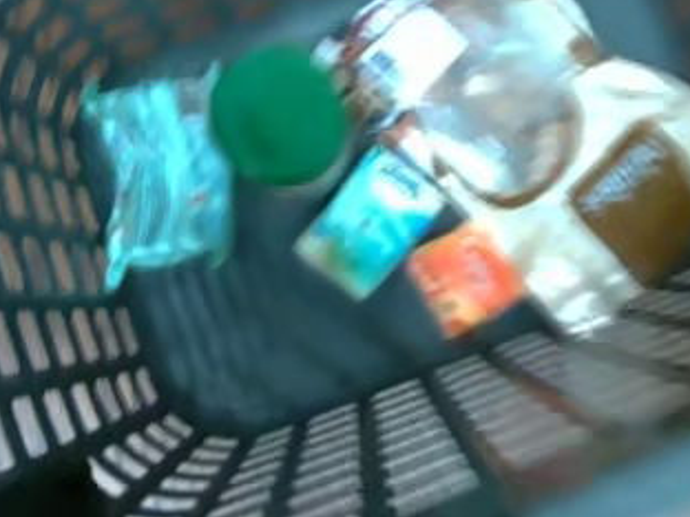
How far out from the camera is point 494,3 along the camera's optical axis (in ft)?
1.34

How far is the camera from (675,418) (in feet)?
0.64

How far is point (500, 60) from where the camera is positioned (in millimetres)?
400

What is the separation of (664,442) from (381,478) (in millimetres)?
102

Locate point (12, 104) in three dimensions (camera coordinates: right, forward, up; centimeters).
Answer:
(-15.9, 36.1, 7.4)

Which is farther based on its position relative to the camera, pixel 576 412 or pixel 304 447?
pixel 304 447

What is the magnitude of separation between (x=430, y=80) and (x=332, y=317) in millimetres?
147

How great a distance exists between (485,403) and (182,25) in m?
0.27

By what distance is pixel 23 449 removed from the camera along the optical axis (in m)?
0.28

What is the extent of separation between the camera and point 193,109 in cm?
41.1

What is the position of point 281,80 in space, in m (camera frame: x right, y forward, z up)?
(-0.030, 0.352, 0.086)

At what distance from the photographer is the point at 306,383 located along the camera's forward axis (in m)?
0.42

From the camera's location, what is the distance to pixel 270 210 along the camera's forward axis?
429mm

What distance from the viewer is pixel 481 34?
1.326 feet

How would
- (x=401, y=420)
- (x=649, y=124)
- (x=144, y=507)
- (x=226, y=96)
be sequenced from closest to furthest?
(x=144, y=507) → (x=401, y=420) → (x=226, y=96) → (x=649, y=124)

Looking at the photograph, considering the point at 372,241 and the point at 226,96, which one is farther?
the point at 372,241

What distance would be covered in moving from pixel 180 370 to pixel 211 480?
0.11m

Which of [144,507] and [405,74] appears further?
[405,74]

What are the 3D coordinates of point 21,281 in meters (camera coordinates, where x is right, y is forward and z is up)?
(-0.137, 0.322, -0.010)

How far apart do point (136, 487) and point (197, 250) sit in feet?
0.42

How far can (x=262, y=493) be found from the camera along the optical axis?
0.29 meters

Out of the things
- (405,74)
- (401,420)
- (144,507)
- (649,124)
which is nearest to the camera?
(144,507)

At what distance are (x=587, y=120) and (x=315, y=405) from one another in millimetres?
221
